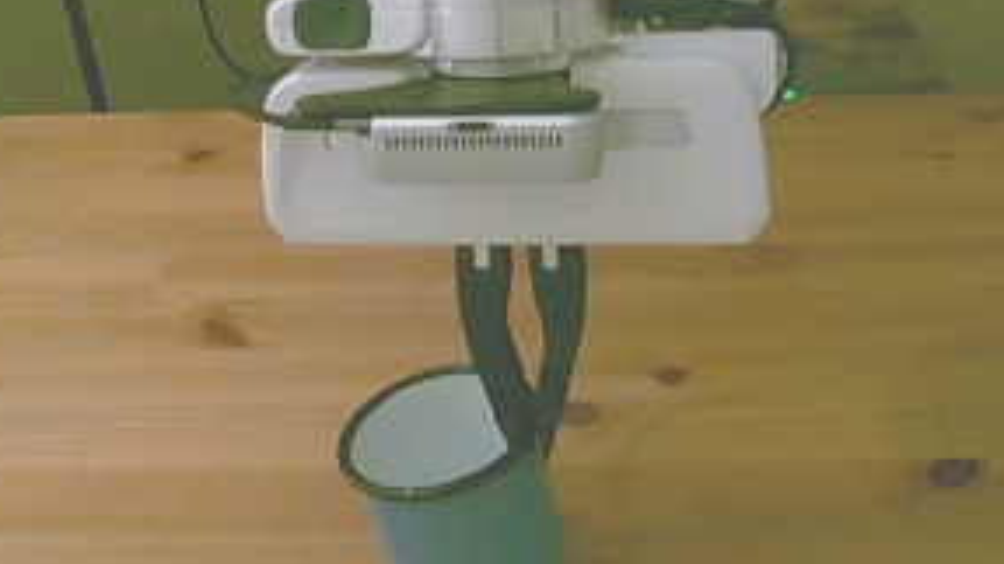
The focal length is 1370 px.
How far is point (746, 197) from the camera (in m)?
0.51
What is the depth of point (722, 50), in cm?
49.8
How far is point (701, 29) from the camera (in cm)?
50.9
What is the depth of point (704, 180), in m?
0.51
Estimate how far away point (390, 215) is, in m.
0.54
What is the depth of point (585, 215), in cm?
52.5
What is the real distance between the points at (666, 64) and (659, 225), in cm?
6.3
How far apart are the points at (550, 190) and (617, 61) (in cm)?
5.7
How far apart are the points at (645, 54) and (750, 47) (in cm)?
4.0
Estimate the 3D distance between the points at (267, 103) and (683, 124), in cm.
15.9
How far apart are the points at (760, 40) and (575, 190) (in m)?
0.09
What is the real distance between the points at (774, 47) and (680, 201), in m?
0.07
